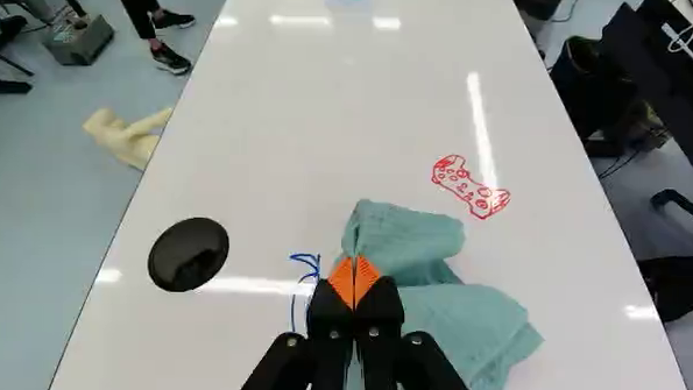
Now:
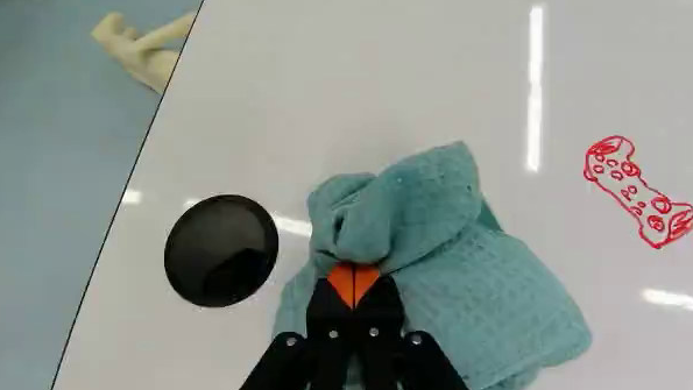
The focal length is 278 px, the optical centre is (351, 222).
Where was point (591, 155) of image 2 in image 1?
[436, 168]
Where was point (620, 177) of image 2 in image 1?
[455, 179]
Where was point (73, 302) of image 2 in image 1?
[49, 375]
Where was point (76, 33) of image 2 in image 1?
[67, 127]
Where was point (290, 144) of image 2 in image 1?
[238, 182]
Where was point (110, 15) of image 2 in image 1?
[100, 110]
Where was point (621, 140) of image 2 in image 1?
[456, 157]
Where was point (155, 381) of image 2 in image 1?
[139, 345]
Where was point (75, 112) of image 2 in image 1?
[62, 194]
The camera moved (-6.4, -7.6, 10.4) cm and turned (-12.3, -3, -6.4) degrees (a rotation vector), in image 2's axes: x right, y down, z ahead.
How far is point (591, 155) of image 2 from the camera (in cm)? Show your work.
Match in image 1: (436, 168)
Lens distortion: small
With the camera's turn undone = (436, 168) rotated by (12.3, 3, 6.4) degrees = (468, 113)
Shift in x = 468 − 591 = -123 px
Pixels from centre = 468 − 351 = 117 px
Depth = (focal length × move right − pixels from centre × move ahead) ÷ shift = (278 × (-6.4) − 117 × 10.4) ÷ (-123) = (-1779.2 − 1216.8) ÷ (-123) = -2996 ÷ (-123) = 24.4 cm
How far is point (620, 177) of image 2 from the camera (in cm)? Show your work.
Match in image 1: (455, 179)
Lens distortion: small
With the camera's turn undone = (455, 179) rotated by (12.3, 3, 6.4) degrees = (486, 127)
Shift in x = 486 − 620 = -134 px
Pixels from centre = 486 − 351 = 135 px
Depth = (focal length × move right − pixels from centre × move ahead) ÷ shift = (278 × (-6.4) − 135 × 10.4) ÷ (-134) = (-1779.2 − 1404) ÷ (-134) = -3183.2 ÷ (-134) = 23.8 cm
